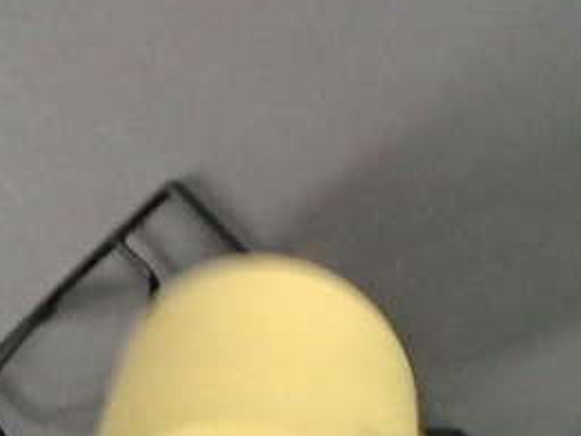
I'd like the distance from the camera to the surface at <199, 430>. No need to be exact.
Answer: Roughly 14 cm from the viewpoint.
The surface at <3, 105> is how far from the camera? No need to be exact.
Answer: Approximately 28 cm.
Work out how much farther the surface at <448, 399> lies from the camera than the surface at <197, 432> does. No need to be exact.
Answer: 16 cm more distance.
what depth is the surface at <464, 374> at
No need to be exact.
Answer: 30 cm or so.
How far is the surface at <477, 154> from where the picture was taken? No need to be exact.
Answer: I'd say 28 cm.
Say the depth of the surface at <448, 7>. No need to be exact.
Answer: 27 cm from the camera.
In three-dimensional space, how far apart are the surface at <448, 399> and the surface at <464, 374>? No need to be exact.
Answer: Straight line: 1 cm.
